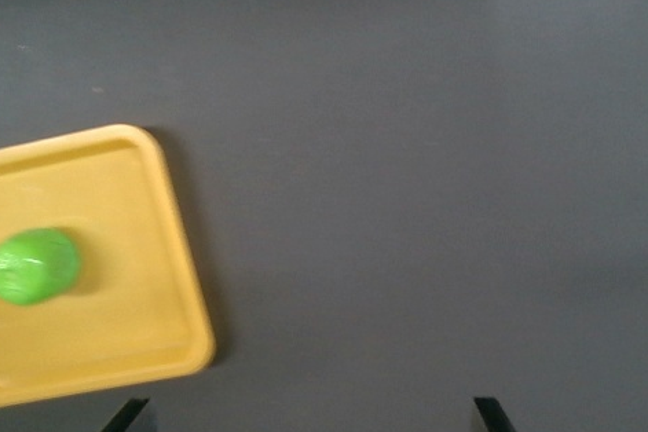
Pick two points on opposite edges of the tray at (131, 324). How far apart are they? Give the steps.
Physical size ≈ 26.4 cm
Opposite edges: (13, 147), (66, 394)
Apparent size = √((66 - 13)² + (394 - 147)²) = 253 px
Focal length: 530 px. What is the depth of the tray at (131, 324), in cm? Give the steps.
Distance from the camera = focal length × physical size / apparent size = 530 × 26.4 / 253 = 55.3 cm
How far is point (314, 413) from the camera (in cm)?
59.0
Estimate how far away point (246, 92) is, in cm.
51.7
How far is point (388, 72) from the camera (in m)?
0.509
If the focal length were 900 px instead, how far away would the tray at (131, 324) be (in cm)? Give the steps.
Distance from the camera = focal length × physical size / apparent size = 900 × 26.4 / 253 = 93.9 cm
